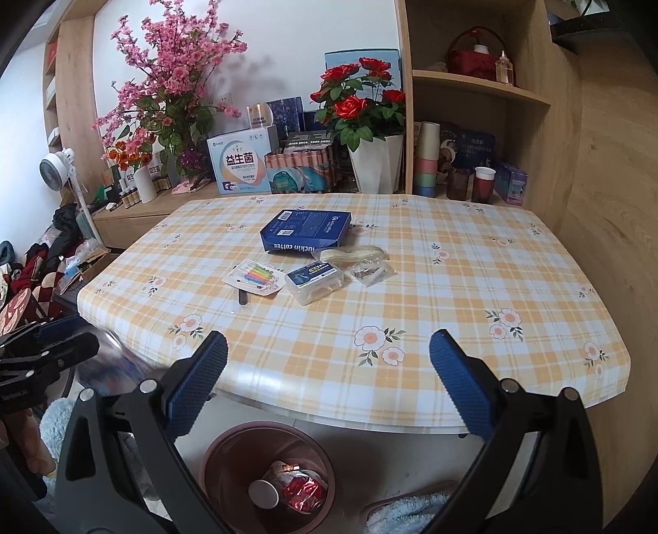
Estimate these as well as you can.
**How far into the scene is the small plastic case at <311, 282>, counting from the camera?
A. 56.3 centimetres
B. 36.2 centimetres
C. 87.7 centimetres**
B

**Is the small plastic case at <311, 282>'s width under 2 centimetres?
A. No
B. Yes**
A

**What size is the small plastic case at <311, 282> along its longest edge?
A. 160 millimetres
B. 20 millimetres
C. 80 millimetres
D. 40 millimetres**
C

